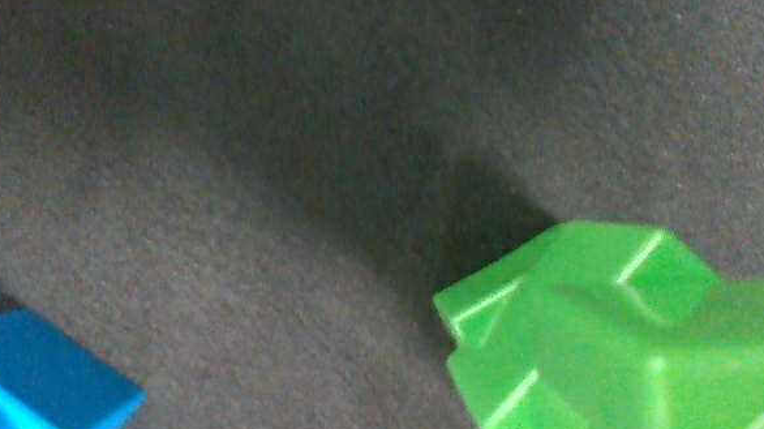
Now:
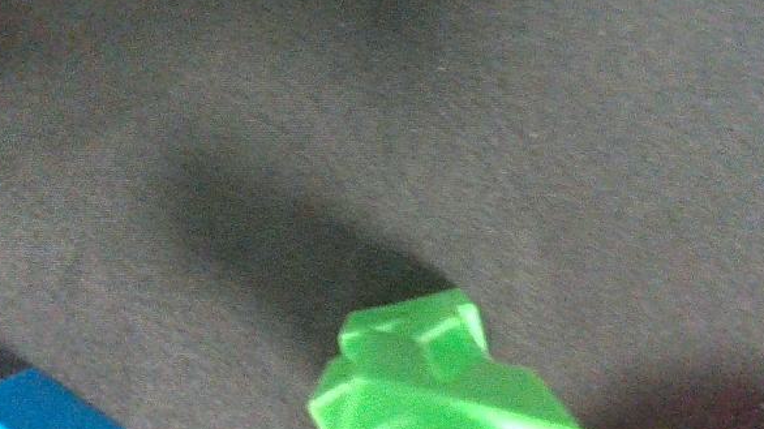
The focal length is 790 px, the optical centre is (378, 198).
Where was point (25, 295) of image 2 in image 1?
[17, 217]
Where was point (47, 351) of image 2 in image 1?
[45, 289]
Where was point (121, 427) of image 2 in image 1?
[139, 388]
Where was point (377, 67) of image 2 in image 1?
out of view
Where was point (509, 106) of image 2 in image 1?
out of view
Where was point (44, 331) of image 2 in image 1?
[42, 264]
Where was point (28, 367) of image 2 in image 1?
[19, 307]
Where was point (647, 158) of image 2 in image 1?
out of view
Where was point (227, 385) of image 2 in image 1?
[276, 337]
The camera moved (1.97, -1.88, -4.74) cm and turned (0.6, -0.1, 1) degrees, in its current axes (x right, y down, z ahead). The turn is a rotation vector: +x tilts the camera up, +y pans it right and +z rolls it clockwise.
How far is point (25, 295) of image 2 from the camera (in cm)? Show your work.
In image 1: (17, 217)
Lens distortion: small
Without the rotation = (17, 217) rotated by (-0.6, 0.1, -1) degrees = (19, 232)
Parallax in y = 232 − 295 = -63 px
Pixels from centre = 232 − 198 = 34 px
Depth = (focal length × move down − pixels from centre × move ahead) ÷ parallax = (790 × (-1.88) − 34 × (-4.74)) ÷ (-63) = (-1485.2 − (-161.16)) ÷ (-63) = -1324.04 ÷ (-63) = 21.0 cm
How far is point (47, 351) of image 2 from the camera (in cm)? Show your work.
In image 1: (45, 289)
Lens distortion: small
Without the rotation = (45, 289) rotated by (-0.6, 0.1, -1) degrees = (48, 303)
Parallax in y = 303 − 351 = -48 px
Pixels from centre = 303 − 198 = 105 px
Depth = (focal length × move down − pixels from centre × move ahead) ÷ parallax = (790 × (-1.88) − 105 × (-4.74)) ÷ (-48) = (-1485.2 − (-497.7)) ÷ (-48) = -987.5 ÷ (-48) = 20.6 cm
